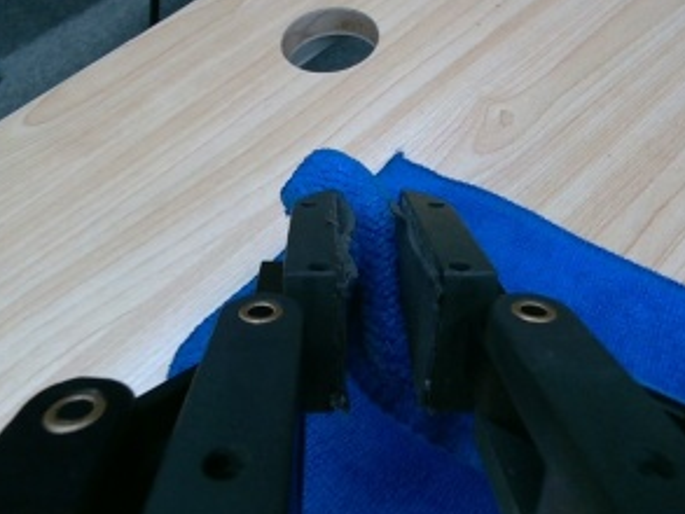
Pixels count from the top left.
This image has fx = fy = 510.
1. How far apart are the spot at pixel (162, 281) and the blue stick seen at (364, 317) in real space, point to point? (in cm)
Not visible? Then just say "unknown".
unknown
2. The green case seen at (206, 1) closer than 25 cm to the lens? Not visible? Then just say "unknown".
unknown
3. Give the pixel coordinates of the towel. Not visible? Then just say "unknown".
(587, 283)
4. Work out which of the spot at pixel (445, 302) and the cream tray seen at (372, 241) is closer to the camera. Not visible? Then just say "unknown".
unknown
